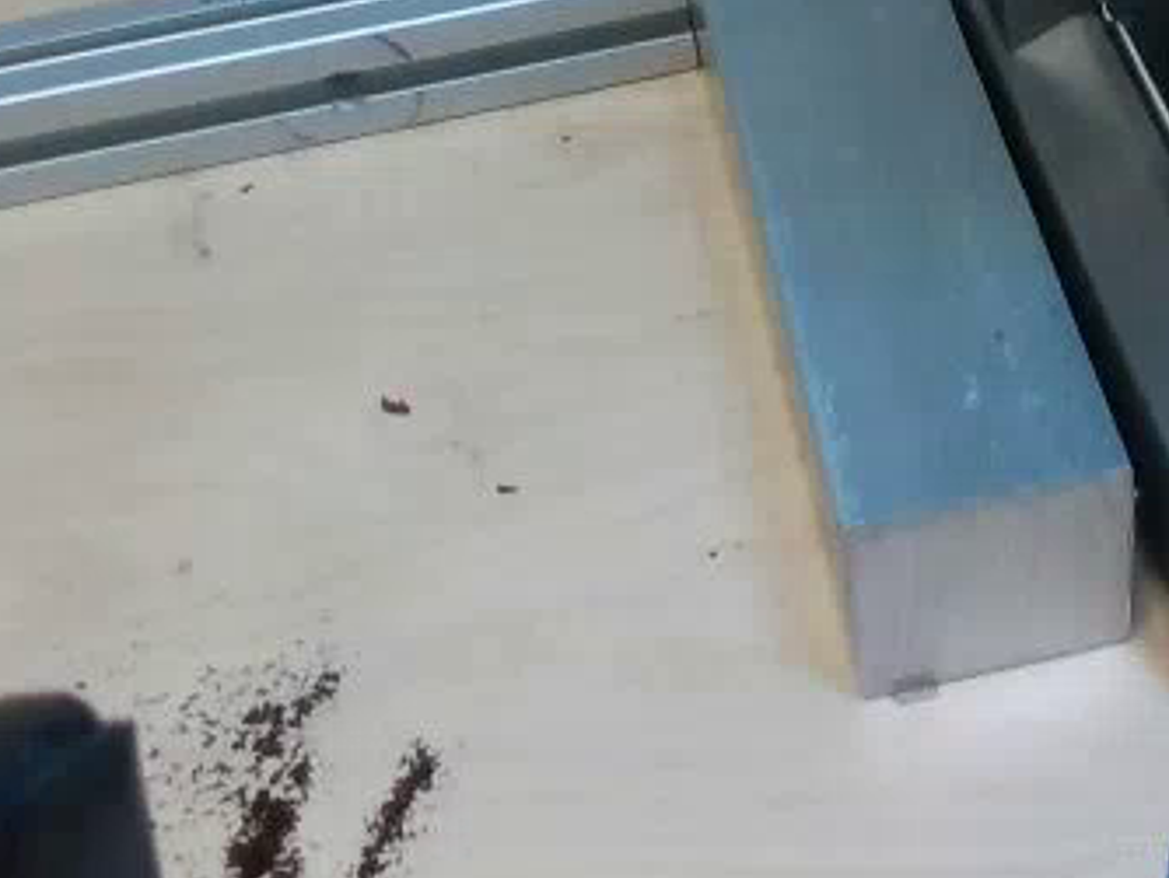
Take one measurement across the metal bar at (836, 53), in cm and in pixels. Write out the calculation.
Physical size ~ 5.2 cm
Edges: (714, 84), (958, 23)
Size in pixels = sqrt((958 - 714)**2 + (84 - 23)**2) = 252 px
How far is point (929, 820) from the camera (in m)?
0.370
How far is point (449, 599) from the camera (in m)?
0.410
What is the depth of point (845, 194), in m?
0.405
